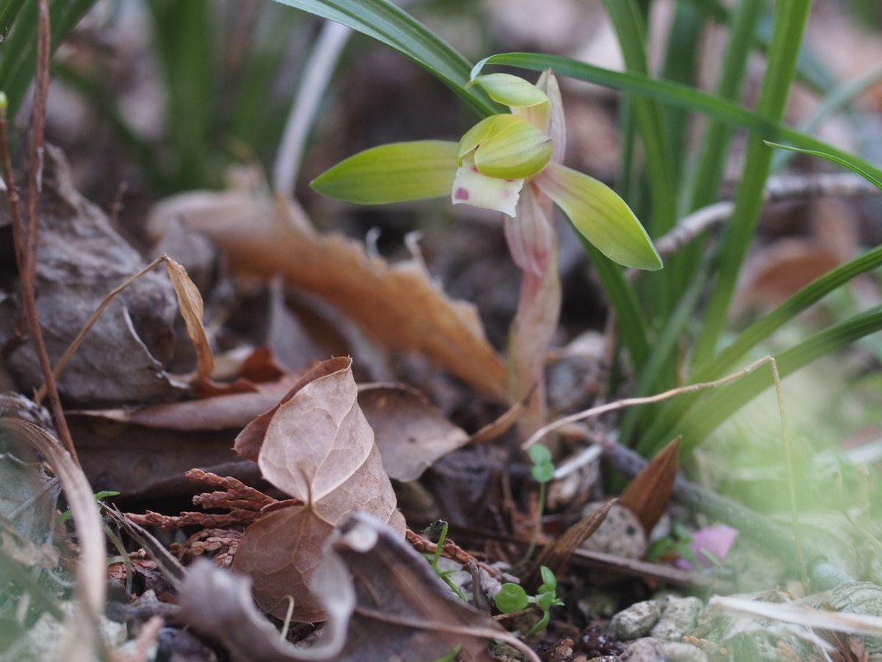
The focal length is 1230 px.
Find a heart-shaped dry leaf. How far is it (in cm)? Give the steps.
Pixel: (314, 477)
Opposite edges: (281, 614), (342, 358)
Size in the image = √((342 − 281)² + (614 − 358)²) = 263 px
Physical size ≈ 3.4 cm
Distance from the camera = focal length × physical size / size in the image = 1230 × 3.4 / 263 = 15.9 cm
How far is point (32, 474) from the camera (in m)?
0.16
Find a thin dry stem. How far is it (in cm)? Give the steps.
Pixel: (642, 401)
Opposite edges: (520, 446), (772, 362)
Size in the image = √((772 − 520)² + (446 − 362)²) = 266 px
Physical size ≈ 3.8 cm
Distance from the camera = focal length × physical size / size in the image = 1230 × 3.8 / 266 = 17.6 cm
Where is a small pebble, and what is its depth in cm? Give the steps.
Pixel: (617, 533)
Opposite edges: (582, 513), (645, 549)
Size in the image = √((645 − 582)² + (549 − 513)²) = 73 px
Physical size ≈ 1.1 cm
Distance from the camera = focal length × physical size / size in the image = 1230 × 1.1 / 73 = 18.5 cm
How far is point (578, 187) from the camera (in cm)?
17.5
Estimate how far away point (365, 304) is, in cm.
24.1
